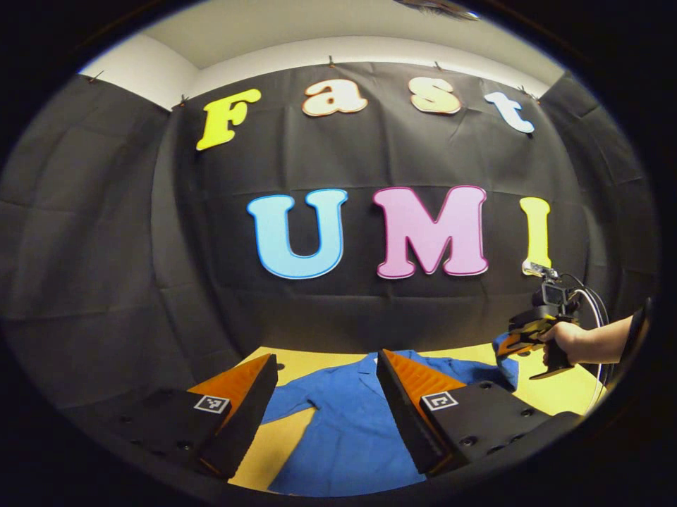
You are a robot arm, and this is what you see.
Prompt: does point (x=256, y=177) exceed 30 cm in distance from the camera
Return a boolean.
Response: True

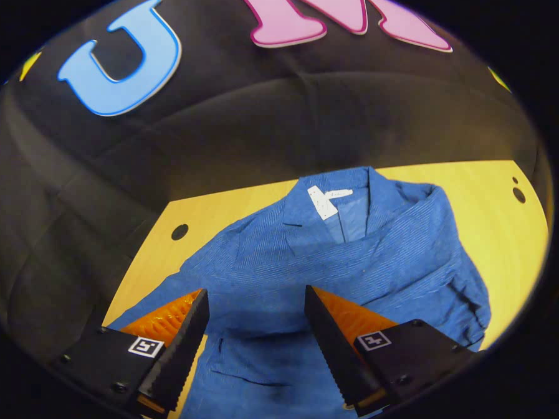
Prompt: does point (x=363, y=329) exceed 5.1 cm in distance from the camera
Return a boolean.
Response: True

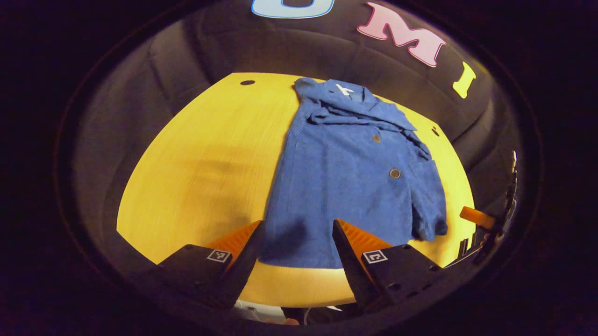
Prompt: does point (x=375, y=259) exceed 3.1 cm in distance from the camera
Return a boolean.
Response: True

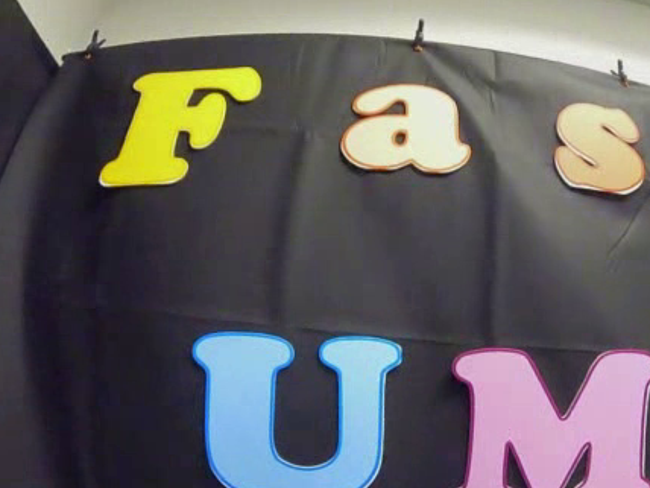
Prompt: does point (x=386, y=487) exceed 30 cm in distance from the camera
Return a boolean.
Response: True

